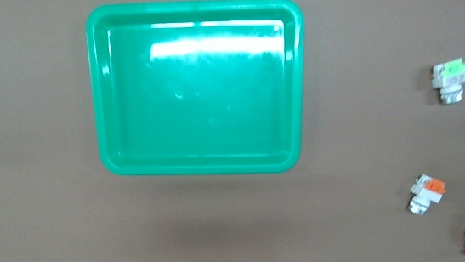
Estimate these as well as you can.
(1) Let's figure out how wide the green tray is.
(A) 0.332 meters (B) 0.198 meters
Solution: A
